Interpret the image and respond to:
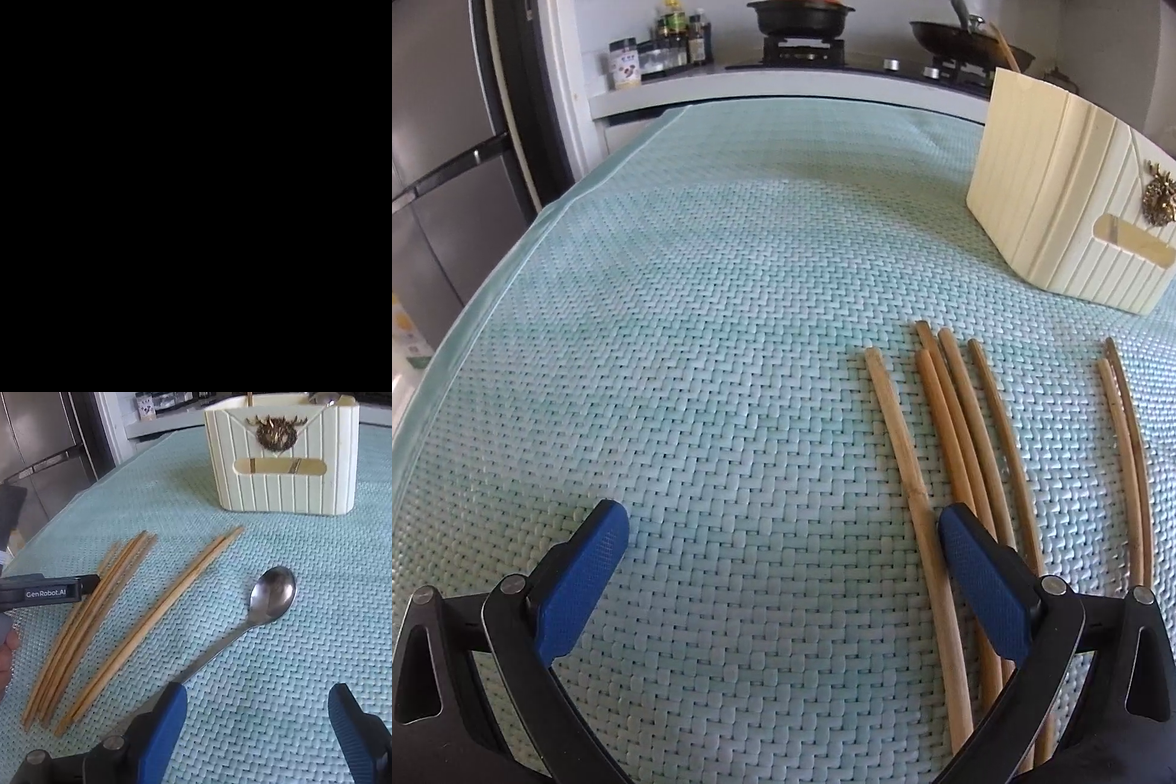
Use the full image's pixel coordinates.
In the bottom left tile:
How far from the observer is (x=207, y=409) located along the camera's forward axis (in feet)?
0.857

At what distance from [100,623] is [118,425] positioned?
33.32 inches

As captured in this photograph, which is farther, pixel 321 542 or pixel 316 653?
pixel 321 542

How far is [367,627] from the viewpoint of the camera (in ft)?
0.564

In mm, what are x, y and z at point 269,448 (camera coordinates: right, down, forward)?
(66, -140, 252)

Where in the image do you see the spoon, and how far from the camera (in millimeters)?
(256, 609), 201 millimeters

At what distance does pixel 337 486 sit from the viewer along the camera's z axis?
0.827ft

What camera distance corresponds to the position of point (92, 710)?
0.595ft

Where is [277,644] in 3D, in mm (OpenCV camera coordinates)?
(55, 39, 185)

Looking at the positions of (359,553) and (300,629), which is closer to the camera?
(300,629)

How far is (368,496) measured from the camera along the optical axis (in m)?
0.301

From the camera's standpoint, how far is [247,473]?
0.287 metres

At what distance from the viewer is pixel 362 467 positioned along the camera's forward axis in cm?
37.0

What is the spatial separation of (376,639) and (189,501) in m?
0.298

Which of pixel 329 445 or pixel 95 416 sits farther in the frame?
pixel 95 416

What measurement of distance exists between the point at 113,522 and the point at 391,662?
15.11 inches

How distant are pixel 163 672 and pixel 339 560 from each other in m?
0.176

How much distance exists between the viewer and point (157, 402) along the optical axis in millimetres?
862
